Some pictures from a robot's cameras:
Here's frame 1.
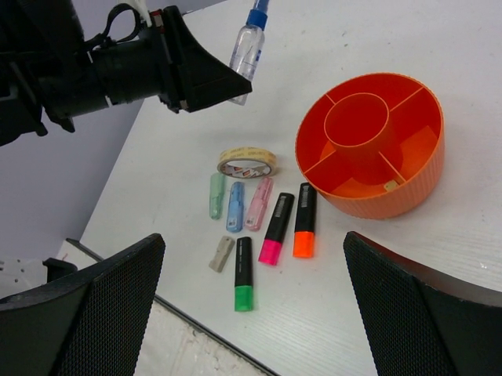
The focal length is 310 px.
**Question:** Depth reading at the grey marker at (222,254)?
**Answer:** 18.9 inches

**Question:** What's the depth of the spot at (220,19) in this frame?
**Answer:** 30.0 inches

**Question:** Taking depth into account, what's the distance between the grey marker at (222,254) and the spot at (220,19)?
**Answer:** 23.6 inches

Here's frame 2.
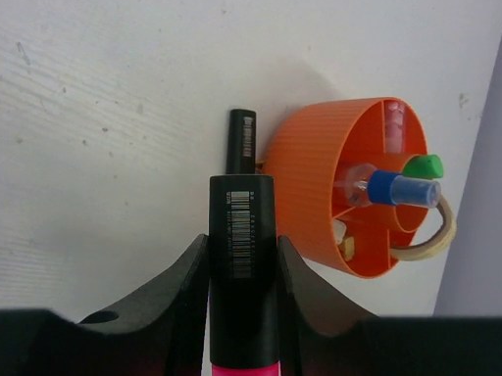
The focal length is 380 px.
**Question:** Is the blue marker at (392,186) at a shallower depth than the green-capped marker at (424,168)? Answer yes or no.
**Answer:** yes

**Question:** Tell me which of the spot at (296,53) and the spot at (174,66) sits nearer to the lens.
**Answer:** the spot at (174,66)

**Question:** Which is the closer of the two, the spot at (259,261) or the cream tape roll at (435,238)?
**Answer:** the spot at (259,261)

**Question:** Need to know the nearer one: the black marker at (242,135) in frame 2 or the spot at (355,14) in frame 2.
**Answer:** the black marker at (242,135) in frame 2

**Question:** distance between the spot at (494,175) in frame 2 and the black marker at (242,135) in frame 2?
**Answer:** 22.4 inches

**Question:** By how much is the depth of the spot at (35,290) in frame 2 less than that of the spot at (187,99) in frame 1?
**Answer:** 3.2 inches

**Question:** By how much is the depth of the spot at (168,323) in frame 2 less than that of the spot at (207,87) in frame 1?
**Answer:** 10.1 inches

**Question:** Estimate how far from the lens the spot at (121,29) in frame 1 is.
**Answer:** 32.4 inches

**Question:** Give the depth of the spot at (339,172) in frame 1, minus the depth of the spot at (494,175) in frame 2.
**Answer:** -12.3 inches

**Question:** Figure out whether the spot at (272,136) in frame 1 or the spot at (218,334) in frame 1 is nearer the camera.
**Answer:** the spot at (218,334) in frame 1

